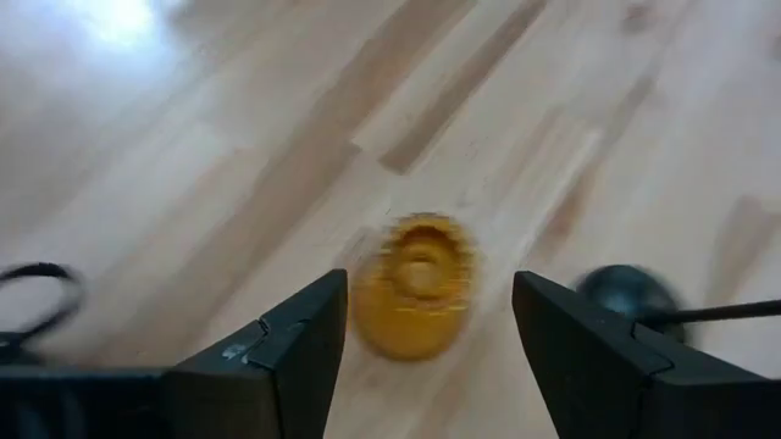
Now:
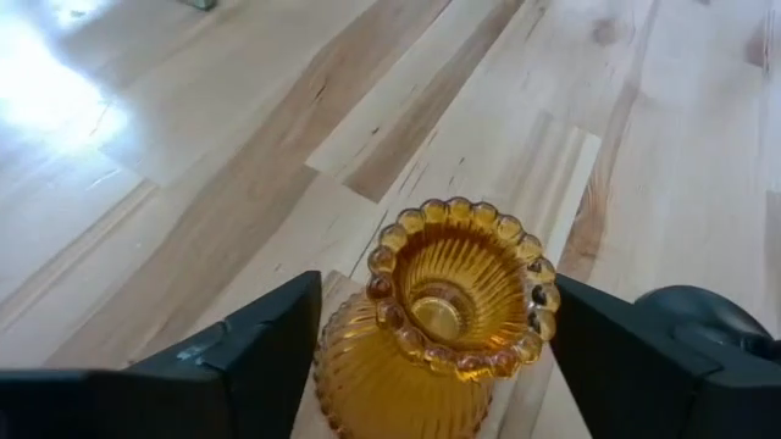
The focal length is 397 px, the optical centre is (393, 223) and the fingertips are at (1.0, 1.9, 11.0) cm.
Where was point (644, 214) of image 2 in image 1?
[619, 204]
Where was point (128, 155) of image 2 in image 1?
[220, 125]
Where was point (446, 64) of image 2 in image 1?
[475, 52]
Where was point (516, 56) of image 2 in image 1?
[545, 45]
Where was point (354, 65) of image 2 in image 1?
[397, 50]
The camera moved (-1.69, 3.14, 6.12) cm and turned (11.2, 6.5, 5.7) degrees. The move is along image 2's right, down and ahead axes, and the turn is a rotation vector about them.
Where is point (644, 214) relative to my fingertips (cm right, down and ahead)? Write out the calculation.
In image 1: (619, 204)
Lens distortion: small
With the camera's turn undone = (619, 204) rotated by (-11.2, -6.5, -5.7) degrees = (565, 262)
Parallax in x = 565 - 644 = -79 px
Pixels from centre = 565 - 393 = 172 px
Depth = (focal length * move right - pixels from centre * move ahead) / parallax = (397 * (-1.69) - 172 * 6.12) / (-79) = (-670.93 - 1052.64) / (-79) = -1723.57 / (-79) = 21.8 cm
Right of the camera ≈ 14.0 cm
Down from the camera ≈ -0.5 cm
From the fingertips = (right, down, depth) - fingertips = (14.0, -0.5, 21.8) - (1.0, 1.9, 11.0) = (13.0, -2.4, 10.8) cm
Is that point where the fingertips would close? no
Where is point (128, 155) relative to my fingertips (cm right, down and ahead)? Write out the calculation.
In image 1: (220, 125)
Lens distortion: small
With the camera's turn undone = (220, 125) rotated by (-11.2, -6.5, -5.7) degrees = (163, 221)
Parallax in y = 221 - 155 = 66 px
Pixels from centre = 221 - 223 = -2 px
Depth = (focal length * move down - pixels from centre * move ahead) / parallax = (397 * 3.14 - (-2) * 6.12) / 66 = (1246.58 - (-12.24)) / 66 = 1258.82 / 66 = 19.1 cm
Right of the camera ≈ -12.9 cm
Down from the camera ≈ -3.3 cm
From the fingertips = (right, down, depth) - fingertips = (-12.9, -3.3, 19.1) - (1.0, 1.9, 11.0) = (-13.9, -5.2, 8.1) cm
Is that point where the fingertips would close? no
